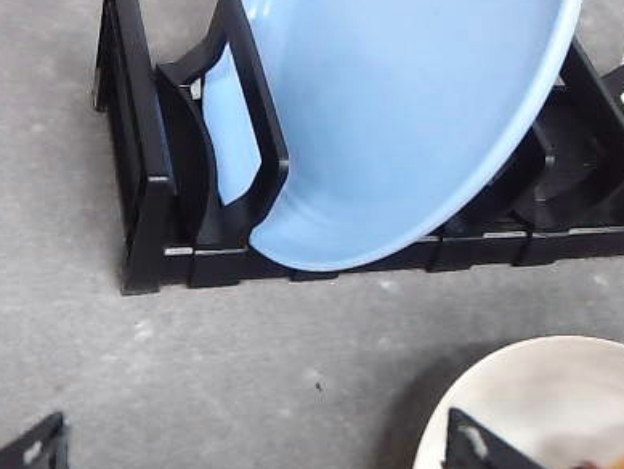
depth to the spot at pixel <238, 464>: 11.3 inches
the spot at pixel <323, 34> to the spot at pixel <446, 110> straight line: 3.7 inches
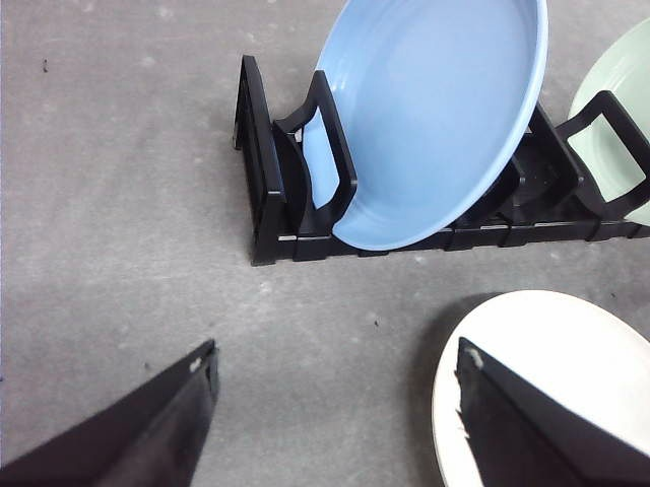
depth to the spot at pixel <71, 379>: 10.0 inches
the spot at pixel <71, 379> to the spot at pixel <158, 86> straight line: 9.7 inches
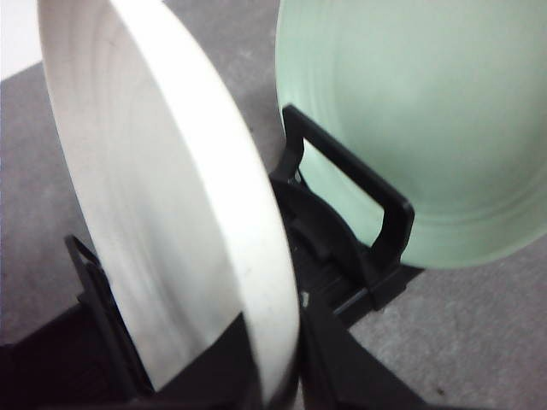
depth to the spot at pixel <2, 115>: 16.9 inches
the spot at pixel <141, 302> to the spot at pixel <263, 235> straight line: 6.6 inches
